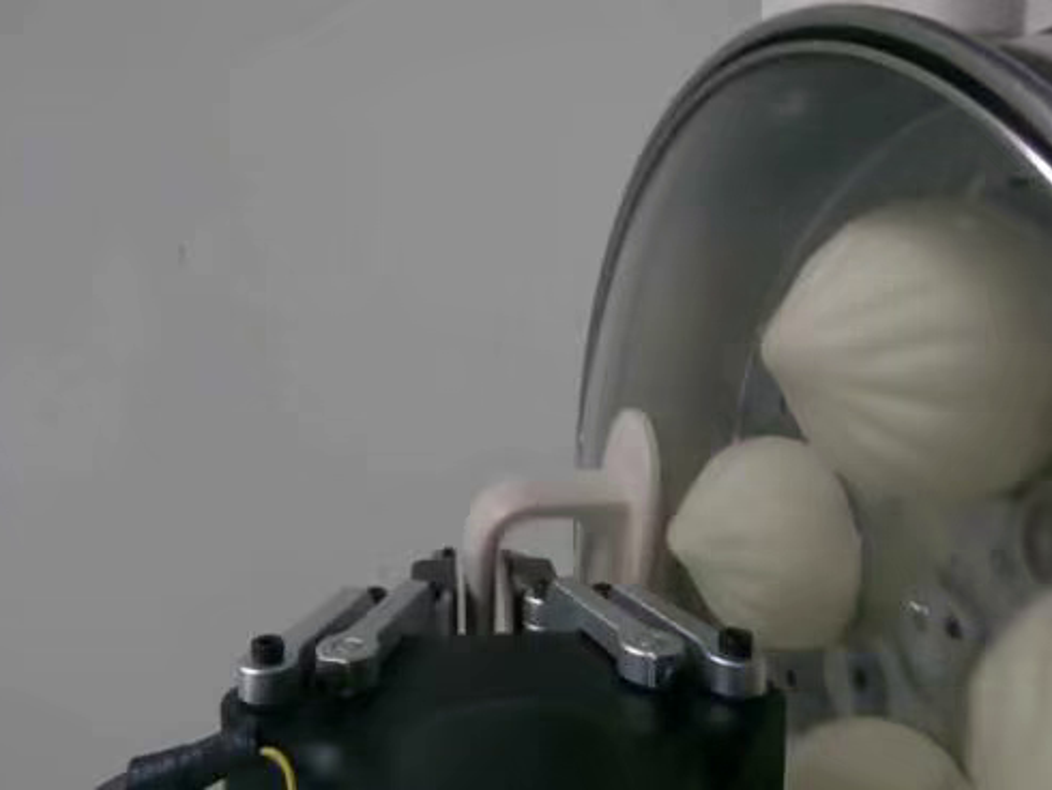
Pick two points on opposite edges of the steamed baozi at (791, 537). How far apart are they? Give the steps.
Real size ≈ 6.1 cm
Opposite edges: (702, 597), (847, 500)
Size in the image = √((847 − 702)² + (597 − 500)²) = 174 px
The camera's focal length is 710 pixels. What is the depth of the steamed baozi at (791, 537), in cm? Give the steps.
Depth = focal length × real size ÷ size in the image = 710 × 6.1 ÷ 174 = 24.9 cm
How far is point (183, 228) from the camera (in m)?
0.470
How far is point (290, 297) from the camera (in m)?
0.480
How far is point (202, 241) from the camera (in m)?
0.472
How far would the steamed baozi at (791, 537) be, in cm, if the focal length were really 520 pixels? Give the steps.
Depth = focal length × real size ÷ size in the image = 520 × 6.1 ÷ 174 = 18.2 cm
